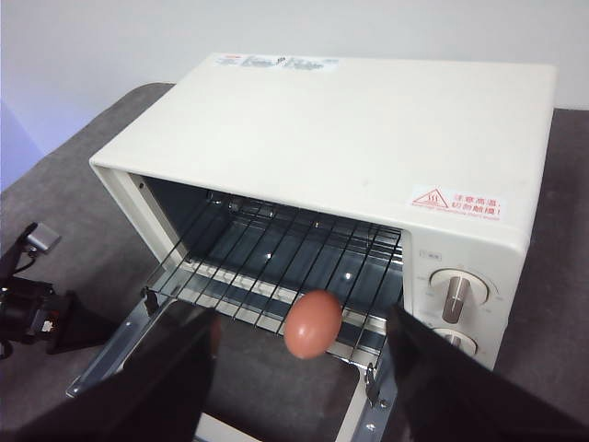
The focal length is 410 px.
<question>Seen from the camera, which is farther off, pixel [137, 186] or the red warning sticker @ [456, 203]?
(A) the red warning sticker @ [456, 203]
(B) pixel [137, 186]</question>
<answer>B</answer>
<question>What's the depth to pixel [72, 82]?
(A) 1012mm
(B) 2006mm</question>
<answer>A</answer>
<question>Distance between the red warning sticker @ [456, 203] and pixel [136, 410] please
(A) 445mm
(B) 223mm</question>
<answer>B</answer>
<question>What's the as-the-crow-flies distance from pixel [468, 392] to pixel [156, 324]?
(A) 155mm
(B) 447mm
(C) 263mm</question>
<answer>B</answer>
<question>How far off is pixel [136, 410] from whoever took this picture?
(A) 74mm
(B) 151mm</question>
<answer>A</answer>
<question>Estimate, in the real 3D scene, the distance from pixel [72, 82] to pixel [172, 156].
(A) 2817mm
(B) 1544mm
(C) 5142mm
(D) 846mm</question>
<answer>D</answer>
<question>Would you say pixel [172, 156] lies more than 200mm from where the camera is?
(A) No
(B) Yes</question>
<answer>B</answer>
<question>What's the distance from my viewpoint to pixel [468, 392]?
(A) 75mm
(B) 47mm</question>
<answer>A</answer>
